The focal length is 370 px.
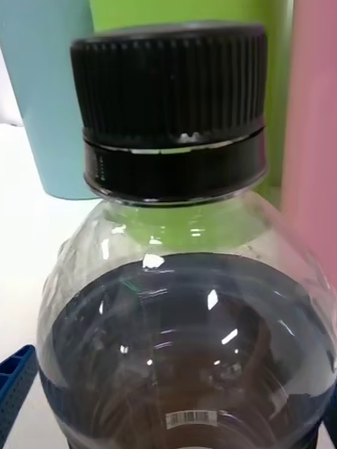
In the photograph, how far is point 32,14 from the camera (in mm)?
351

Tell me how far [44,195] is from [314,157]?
0.352 meters

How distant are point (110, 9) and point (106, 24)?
0.040 feet

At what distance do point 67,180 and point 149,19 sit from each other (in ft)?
0.768

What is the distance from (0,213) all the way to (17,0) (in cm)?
22.4

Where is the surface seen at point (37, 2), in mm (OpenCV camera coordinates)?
(-122, -205, 345)

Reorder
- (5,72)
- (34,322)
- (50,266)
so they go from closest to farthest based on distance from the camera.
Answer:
1. (34,322)
2. (50,266)
3. (5,72)

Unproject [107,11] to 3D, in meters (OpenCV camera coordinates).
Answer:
(-0.044, -0.153, 0.270)

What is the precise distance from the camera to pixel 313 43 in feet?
0.667

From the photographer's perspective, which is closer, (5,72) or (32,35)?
(32,35)

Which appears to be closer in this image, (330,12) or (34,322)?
(330,12)

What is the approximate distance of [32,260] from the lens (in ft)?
1.124

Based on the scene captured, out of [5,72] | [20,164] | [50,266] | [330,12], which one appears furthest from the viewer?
[5,72]

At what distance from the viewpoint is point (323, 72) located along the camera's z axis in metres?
0.201

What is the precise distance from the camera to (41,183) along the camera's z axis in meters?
0.484

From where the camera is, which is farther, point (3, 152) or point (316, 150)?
point (3, 152)

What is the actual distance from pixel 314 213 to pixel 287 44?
13.4 centimetres

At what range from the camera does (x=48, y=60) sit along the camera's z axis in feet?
1.213

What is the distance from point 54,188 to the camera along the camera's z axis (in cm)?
45.8

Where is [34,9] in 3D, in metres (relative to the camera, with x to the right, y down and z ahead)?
(-0.126, -0.200, 0.348)

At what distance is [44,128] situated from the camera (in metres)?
0.413

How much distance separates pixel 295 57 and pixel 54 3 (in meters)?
0.239

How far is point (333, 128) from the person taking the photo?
0.681ft
